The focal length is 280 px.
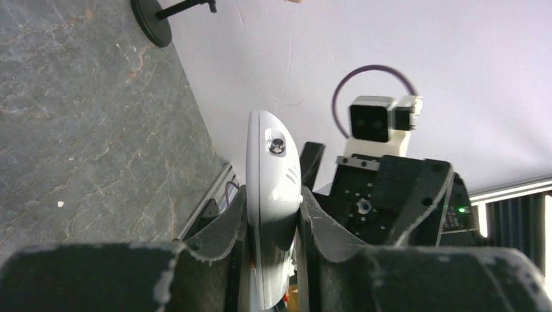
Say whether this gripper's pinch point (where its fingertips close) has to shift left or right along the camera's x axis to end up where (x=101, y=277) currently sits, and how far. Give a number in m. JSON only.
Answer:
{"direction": "left", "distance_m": 0.018}

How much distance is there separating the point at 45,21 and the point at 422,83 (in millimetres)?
760

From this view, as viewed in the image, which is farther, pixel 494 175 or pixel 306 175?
pixel 494 175

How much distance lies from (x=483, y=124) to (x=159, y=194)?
2.669ft

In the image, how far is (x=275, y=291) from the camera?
0.114 meters

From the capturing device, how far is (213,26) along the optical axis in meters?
0.713

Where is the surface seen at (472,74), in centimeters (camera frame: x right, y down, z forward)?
(49.0, -20.8, 70.6)

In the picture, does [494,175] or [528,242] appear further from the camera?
[528,242]

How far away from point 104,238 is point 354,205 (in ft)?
0.978

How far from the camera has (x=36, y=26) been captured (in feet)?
1.052

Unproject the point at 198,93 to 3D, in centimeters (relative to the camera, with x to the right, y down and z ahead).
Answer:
(-21.4, -16.3, 73.1)

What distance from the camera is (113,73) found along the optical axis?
0.432 m

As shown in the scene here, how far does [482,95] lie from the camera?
2.365 feet

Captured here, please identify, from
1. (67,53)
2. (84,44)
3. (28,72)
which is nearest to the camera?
(28,72)

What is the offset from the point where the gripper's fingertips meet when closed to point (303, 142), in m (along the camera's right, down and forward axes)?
(0.068, -0.058, 0.652)

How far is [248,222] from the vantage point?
99 mm

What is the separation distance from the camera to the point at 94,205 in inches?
13.19

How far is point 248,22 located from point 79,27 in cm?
40.8

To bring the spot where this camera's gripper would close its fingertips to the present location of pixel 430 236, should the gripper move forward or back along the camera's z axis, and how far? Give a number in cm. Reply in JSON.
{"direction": "forward", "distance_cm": 7.2}

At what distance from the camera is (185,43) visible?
2.346 feet

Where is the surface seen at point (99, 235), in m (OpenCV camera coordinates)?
(-0.216, 0.095, 0.331)

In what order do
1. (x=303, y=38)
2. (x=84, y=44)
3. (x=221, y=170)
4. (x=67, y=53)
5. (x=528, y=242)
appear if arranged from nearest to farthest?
(x=67, y=53)
(x=84, y=44)
(x=303, y=38)
(x=221, y=170)
(x=528, y=242)

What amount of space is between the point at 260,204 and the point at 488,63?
83.2cm

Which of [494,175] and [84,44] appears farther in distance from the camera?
[494,175]

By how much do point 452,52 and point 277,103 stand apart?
45.7 centimetres

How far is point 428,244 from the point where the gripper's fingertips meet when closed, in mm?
149

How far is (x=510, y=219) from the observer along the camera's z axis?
3183 millimetres
